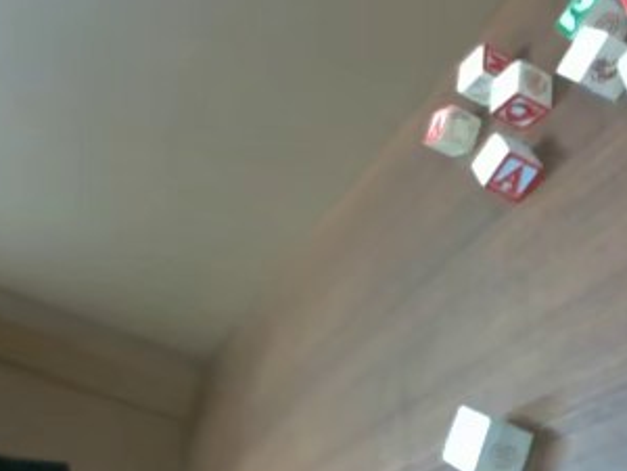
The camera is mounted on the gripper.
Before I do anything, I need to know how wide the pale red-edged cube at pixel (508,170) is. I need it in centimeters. The pale red-edged cube at pixel (508,170): about 4.2 centimeters.
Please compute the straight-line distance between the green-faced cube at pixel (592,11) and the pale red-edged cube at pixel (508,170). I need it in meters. About 0.105 meters.
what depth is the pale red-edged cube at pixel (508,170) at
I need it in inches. Around 17.1 inches.
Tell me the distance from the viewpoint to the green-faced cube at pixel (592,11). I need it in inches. Close to 15.8 inches.
